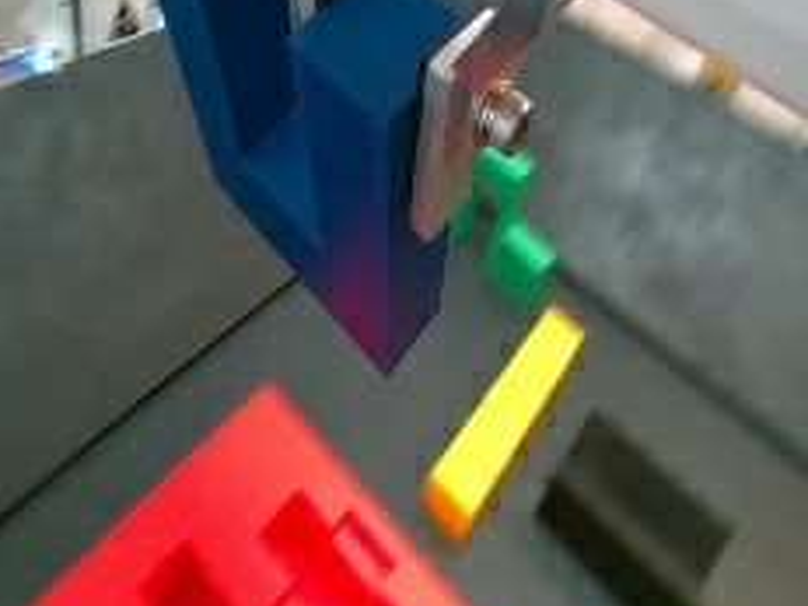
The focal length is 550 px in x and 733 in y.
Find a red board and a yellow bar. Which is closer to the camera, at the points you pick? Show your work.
Red board: pixel (260, 572), depth ≈ 33.3 cm
Yellow bar: pixel (473, 467), depth ≈ 41.6 cm
Comparison: 33.3 < 41.6
Closer: red board
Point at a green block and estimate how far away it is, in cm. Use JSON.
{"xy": [519, 260], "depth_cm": 56.4}
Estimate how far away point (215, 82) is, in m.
0.178
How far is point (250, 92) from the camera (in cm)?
18.6
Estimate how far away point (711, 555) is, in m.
0.420
